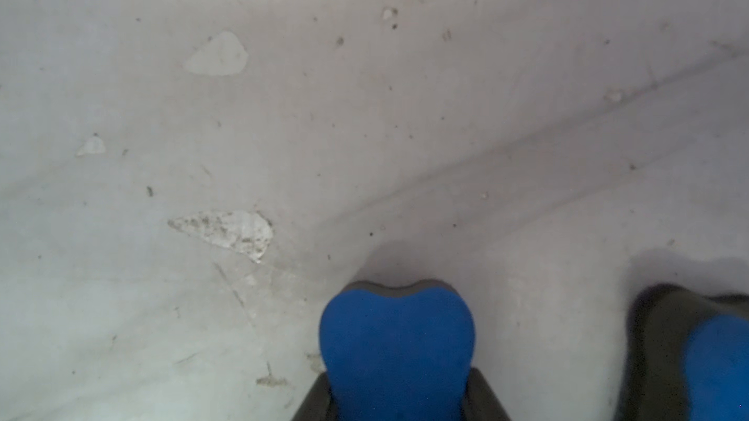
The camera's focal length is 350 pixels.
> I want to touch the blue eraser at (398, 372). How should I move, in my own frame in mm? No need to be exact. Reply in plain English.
0 millimetres to the left, 15 millimetres up and 6 millimetres back from the fingertips.
